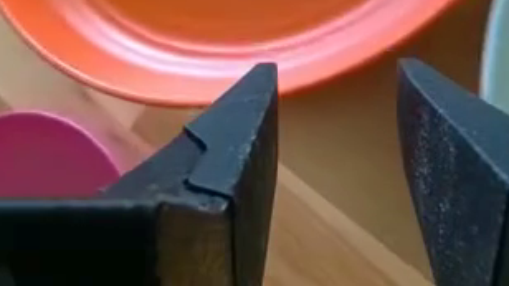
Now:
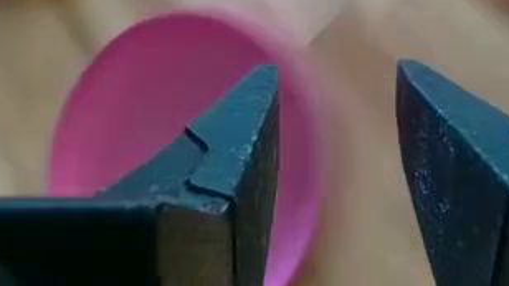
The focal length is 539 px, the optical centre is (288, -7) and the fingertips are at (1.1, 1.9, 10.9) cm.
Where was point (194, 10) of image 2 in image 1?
[22, 111]
